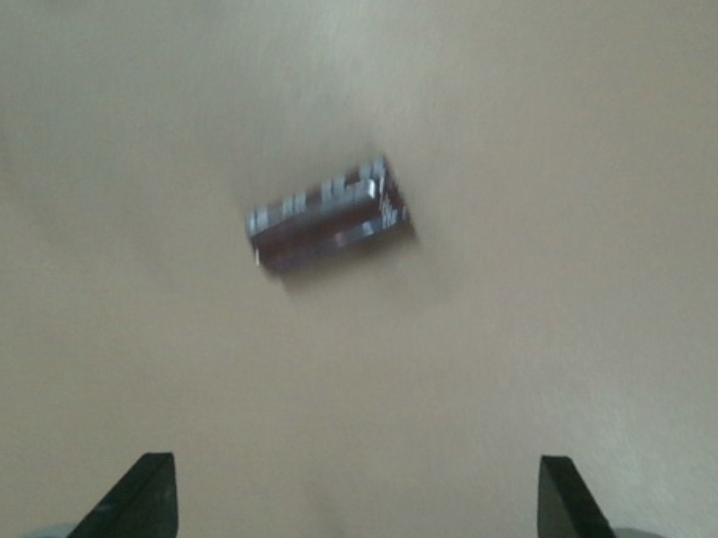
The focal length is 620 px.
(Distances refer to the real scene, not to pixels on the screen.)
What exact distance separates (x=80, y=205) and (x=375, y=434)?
0.164m

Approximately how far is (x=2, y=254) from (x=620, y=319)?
27.2cm

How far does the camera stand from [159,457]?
14.8 cm

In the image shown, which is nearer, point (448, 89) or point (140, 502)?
point (140, 502)

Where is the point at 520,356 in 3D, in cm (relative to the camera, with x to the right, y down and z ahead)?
(6.9, 3.7, 25.9)

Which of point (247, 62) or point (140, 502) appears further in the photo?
point (247, 62)

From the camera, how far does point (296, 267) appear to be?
0.879ft

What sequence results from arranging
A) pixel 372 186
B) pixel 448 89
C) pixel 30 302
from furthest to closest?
1. pixel 30 302
2. pixel 448 89
3. pixel 372 186

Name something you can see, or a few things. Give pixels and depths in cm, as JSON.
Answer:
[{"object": "dark cylindrical capacitor", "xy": [329, 216], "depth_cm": 23.7}]

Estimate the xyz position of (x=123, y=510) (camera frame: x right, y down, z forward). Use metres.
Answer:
(-0.047, 0.049, 0.127)

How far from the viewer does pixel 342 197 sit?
237mm

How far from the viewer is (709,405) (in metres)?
0.251

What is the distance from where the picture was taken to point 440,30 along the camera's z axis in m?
0.257

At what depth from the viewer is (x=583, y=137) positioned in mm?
252

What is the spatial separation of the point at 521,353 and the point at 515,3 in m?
0.148

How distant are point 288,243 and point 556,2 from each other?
0.495 feet

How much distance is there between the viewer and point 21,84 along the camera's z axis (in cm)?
27.8

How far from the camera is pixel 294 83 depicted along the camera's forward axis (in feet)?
0.869
